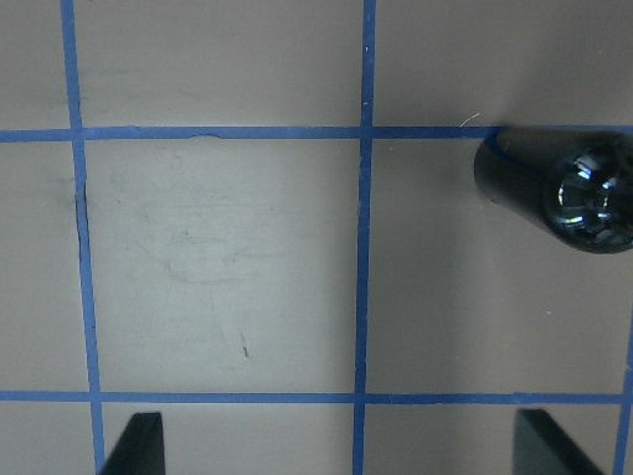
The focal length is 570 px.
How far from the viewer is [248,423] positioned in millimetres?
535

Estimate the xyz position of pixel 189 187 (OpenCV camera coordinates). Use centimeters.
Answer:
(-10.8, -4.2, 48.4)

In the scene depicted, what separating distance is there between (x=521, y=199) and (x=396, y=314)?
175mm

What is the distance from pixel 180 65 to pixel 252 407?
1.016 ft

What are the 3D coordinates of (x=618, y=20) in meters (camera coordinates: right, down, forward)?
(0.242, -0.174, 0.462)

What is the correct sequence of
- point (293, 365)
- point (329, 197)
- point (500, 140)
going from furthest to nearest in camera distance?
1. point (293, 365)
2. point (329, 197)
3. point (500, 140)

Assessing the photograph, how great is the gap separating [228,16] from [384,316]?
0.940ft

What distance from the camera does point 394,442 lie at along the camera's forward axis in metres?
0.542

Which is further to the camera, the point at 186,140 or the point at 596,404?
the point at 596,404

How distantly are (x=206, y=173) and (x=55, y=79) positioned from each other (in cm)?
14.6

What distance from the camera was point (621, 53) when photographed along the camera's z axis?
1.536 ft

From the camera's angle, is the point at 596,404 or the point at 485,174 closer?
the point at 485,174

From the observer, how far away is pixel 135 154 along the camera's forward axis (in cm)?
47.7

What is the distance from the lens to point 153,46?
1.500 feet

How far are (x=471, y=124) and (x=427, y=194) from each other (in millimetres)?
67

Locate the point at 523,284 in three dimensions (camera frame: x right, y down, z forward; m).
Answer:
(0.180, 0.041, 0.510)

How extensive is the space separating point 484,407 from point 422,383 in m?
0.062

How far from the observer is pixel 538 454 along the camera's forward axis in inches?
5.35

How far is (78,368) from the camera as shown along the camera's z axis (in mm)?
519

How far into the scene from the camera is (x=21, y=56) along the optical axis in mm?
456

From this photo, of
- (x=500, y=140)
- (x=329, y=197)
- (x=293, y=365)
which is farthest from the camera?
(x=293, y=365)

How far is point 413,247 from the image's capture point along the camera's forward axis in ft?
1.643

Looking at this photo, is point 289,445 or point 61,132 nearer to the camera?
point 61,132
